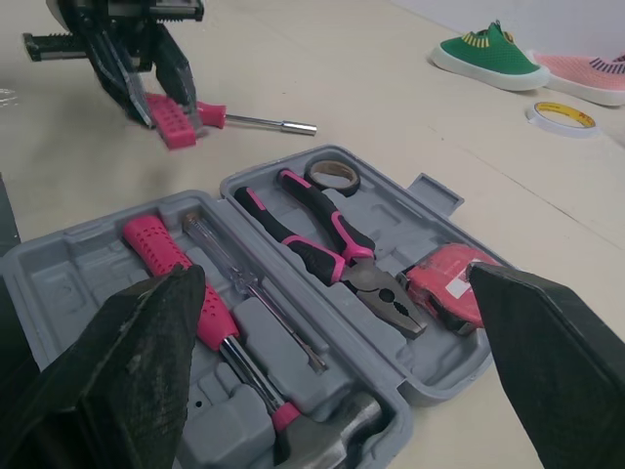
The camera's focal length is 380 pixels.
Looking at this photo, what's the depth of the spot at (386,424), in centimeters?

around 17.0 centimetres

Give me the range from the camera to the pink-handled screwdriver near (259,121). (in centimeters)

around 37.7 centimetres

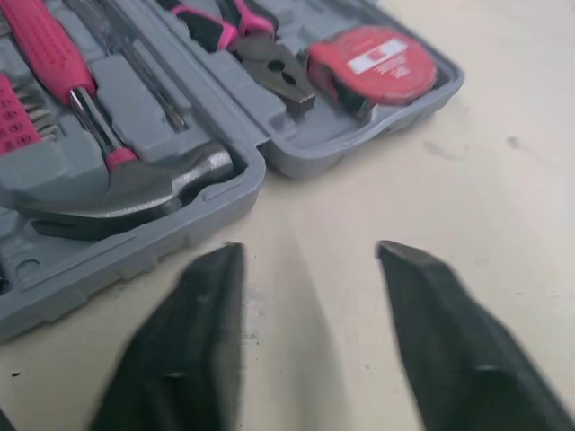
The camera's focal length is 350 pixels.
Looking at this photo, what's the depth of the hammer near (135,187), in centimeters?

around 12.7 centimetres

Give me the range from the camera to the spot at (110,232). (in centimeters)

around 12.2 centimetres

